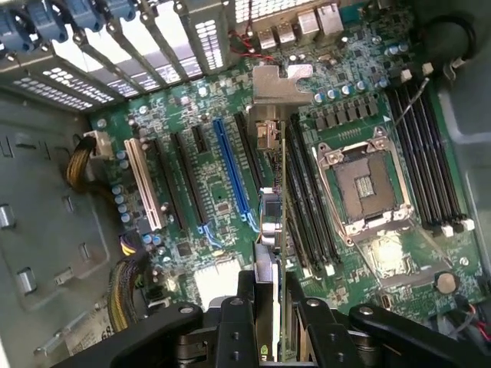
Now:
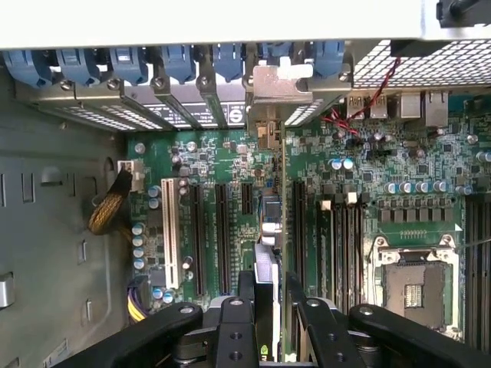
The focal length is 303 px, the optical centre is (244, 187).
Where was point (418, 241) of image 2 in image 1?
[355, 139]
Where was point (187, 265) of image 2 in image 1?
[164, 207]
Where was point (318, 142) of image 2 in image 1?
[247, 77]
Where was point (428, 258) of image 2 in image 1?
[368, 151]
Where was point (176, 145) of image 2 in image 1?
[131, 112]
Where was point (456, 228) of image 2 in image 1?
[385, 119]
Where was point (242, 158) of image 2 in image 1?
[188, 108]
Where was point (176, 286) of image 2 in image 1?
[159, 226]
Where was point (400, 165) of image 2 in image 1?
[321, 78]
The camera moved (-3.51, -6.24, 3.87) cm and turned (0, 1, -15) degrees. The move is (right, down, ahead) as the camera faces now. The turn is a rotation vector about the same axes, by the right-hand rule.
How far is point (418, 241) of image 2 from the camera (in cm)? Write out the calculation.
Same point in image 1: (355, 139)
Lens distortion: small
Corrected for the turn = (355, 139) rotated by (0, -1, 15) degrees = (358, 169)
Disparity in y = 169 - 241 = -72 px
Pixels from centre = 169 - 187 = -18 px
Depth = (focal length * move down - pixels from centre * move ahead) / disparity = (303 * (-6.24) - (-18) * 3.87) / (-72) = (-1890.72 - (-69.66)) / (-72) = -1821.06 / (-72) = 25.3 cm
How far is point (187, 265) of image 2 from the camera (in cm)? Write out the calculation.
Same point in image 1: (164, 207)
Lens distortion: small
Corrected for the turn = (164, 207) rotated by (0, -1, 15) degrees = (156, 185)
Disparity in y = 185 - 265 = -80 px
Pixels from centre = 185 - 187 = -2 px
Depth = (focal length * move down - pixels from centre * move ahead) / disparity = (303 * (-6.24) - (-2) * 3.87) / (-80) = (-1890.72 - (-7.74)) / (-80) = -1882.98 / (-80) = 23.5 cm
